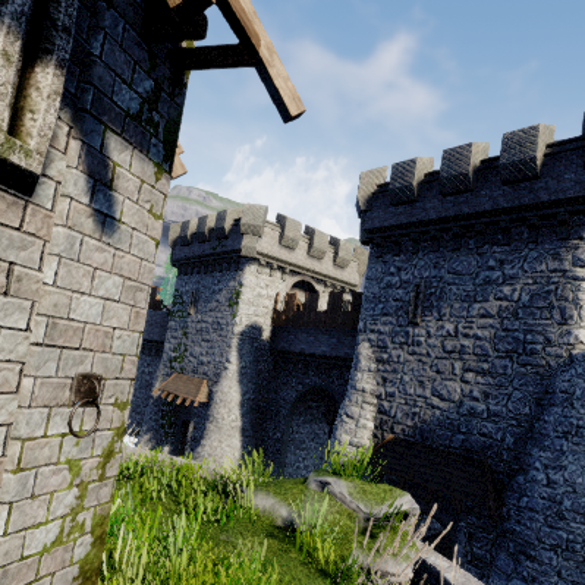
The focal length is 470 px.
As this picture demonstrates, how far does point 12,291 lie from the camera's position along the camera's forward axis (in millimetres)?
2766

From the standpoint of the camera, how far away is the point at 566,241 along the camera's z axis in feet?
50.8

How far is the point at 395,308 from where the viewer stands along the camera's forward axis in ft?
66.8

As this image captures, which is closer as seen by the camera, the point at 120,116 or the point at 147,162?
the point at 120,116

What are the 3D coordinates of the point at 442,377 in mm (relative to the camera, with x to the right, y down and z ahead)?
(5890, 3374, 17838)

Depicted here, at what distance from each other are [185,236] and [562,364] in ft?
89.8

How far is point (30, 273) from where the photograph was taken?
2.87 metres

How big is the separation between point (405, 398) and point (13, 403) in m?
17.7

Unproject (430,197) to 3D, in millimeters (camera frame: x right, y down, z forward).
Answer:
(5823, -3911, 19700)

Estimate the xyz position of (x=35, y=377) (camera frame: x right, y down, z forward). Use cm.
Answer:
(-153, 52, 288)

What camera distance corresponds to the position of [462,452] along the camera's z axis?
16.5 metres

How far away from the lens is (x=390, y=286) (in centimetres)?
2085

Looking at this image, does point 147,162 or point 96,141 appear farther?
point 147,162

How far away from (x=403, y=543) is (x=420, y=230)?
1483 cm

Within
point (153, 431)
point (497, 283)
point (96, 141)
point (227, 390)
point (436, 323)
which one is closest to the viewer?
point (96, 141)

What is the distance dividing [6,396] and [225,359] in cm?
2740

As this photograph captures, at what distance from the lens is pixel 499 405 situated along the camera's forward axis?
15.9 metres

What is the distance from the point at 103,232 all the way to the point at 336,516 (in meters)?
5.83

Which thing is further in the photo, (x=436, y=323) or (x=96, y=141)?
(x=436, y=323)

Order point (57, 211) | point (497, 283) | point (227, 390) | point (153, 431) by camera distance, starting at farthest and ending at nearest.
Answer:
point (153, 431) > point (227, 390) > point (497, 283) > point (57, 211)

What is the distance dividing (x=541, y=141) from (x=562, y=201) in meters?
2.32

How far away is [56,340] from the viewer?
3.01 metres

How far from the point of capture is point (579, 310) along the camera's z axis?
48.1 feet
